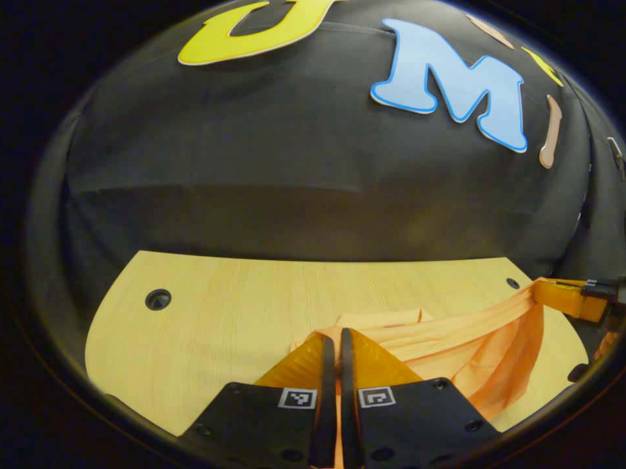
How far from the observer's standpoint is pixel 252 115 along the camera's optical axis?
9.89 inches

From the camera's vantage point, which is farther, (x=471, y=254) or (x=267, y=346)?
(x=471, y=254)

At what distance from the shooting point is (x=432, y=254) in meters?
0.429

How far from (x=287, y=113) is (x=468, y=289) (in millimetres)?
520

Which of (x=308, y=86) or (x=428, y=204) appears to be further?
(x=428, y=204)

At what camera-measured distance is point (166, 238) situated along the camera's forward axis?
381mm

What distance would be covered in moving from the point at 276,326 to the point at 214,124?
35.7cm

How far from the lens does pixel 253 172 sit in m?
0.309

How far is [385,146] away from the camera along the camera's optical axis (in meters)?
0.283

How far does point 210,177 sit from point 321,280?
0.932 ft

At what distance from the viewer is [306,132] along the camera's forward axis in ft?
0.892

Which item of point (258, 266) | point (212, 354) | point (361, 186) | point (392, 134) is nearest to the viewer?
point (212, 354)

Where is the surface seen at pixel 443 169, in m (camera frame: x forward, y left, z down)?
(0.300, -0.226, -0.135)

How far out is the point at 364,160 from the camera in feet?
0.981

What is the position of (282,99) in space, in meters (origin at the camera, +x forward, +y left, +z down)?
(0.238, 0.050, -0.218)

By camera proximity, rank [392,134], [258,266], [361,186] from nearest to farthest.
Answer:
1. [392,134]
2. [361,186]
3. [258,266]

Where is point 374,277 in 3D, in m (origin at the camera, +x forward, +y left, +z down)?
(0.389, -0.120, 0.096)

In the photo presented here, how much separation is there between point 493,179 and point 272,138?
44.1 cm

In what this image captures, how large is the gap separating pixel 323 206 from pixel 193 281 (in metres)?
0.285

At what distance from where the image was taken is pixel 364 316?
0.288m

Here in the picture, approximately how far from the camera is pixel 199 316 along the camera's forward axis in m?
0.269

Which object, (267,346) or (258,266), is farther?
(258,266)

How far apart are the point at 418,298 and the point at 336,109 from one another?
1.282 feet
